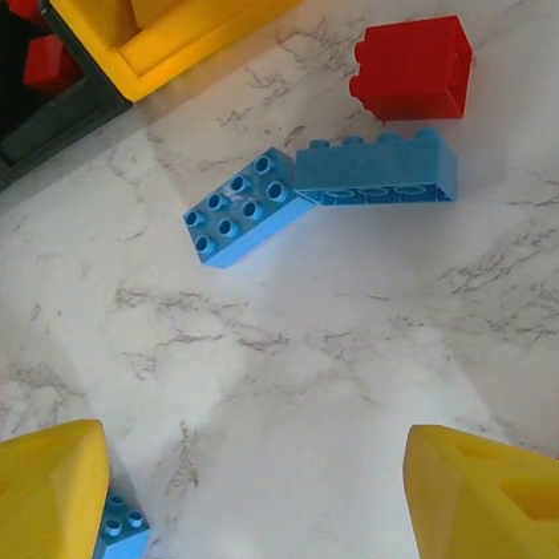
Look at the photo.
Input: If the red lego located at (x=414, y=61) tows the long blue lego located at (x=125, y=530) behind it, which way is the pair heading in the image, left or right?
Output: Right
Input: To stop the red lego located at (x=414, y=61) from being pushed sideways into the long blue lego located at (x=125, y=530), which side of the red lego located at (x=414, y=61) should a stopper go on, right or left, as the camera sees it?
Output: Left
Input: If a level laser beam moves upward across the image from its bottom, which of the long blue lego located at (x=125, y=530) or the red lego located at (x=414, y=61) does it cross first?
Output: The long blue lego
